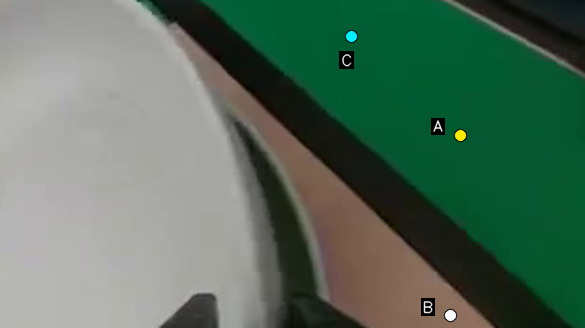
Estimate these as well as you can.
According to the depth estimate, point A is 34.2 cm from the camera.
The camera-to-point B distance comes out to 16.8 cm.
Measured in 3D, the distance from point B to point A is 18.9 cm.
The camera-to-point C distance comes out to 38.8 cm.
